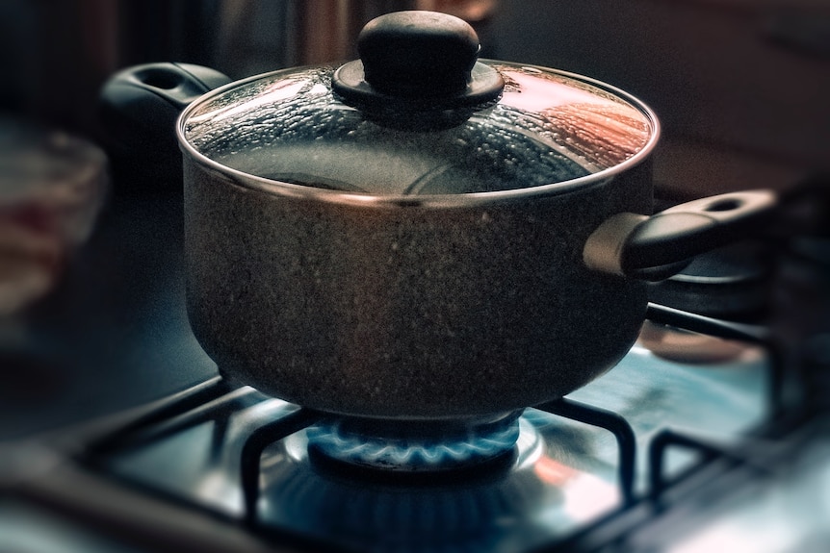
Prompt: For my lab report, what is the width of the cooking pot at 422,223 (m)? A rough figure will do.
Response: About 0.17 m.

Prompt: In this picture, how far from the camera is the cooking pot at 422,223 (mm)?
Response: About 656 mm.

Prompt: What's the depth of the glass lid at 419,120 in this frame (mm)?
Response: About 707 mm.

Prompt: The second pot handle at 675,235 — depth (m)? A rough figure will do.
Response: About 0.66 m.

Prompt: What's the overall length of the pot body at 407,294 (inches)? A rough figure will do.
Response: About 7 in.

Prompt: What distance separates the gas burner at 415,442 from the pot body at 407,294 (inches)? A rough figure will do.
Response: About 4 in.

